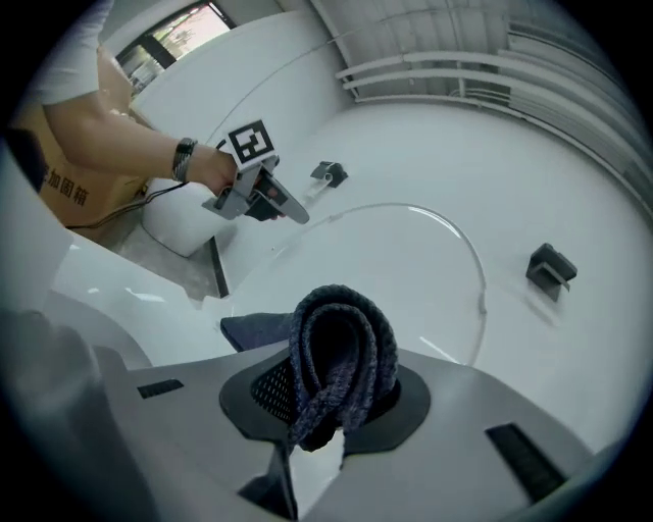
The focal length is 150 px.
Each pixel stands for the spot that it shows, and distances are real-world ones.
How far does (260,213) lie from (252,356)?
0.266 m

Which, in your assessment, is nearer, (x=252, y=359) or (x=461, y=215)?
(x=252, y=359)

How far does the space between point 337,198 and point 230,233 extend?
3.425 feet

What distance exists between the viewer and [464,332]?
32.8 cm

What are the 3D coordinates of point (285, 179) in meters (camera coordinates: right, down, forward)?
(-0.358, -0.697, 1.199)

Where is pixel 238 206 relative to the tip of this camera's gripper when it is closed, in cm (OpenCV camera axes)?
(-13.1, -13.9, 10.7)

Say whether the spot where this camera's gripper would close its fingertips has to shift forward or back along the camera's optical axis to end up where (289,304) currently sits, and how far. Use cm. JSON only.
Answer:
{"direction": "forward", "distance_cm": 15.5}

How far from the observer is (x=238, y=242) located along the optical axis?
1.112 metres

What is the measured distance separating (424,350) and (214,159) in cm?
62.9

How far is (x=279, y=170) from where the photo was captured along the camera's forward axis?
1.373 meters

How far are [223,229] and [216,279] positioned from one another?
615 millimetres

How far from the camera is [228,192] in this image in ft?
0.644

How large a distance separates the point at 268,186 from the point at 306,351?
22.8cm

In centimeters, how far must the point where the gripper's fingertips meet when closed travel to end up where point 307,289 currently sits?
16.3

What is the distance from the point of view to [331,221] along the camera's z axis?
0.315m

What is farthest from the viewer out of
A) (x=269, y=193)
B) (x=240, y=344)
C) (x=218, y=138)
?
(x=218, y=138)

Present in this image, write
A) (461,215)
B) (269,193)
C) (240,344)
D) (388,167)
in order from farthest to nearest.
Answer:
(388,167), (461,215), (269,193), (240,344)

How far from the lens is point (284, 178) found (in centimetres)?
121.8

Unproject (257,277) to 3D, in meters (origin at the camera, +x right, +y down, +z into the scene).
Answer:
(-0.140, 0.032, 0.295)

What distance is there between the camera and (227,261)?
1.077 m

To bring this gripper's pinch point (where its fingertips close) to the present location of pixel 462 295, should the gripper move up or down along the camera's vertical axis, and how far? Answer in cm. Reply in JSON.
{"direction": "down", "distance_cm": 4.7}

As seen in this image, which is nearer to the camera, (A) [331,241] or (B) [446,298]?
(A) [331,241]

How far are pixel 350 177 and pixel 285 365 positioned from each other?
0.945 metres

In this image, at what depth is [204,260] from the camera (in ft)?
3.525

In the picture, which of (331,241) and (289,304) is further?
(331,241)

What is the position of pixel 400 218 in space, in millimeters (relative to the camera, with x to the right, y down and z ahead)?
(142, -84, 279)

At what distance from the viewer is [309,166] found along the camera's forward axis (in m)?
1.117
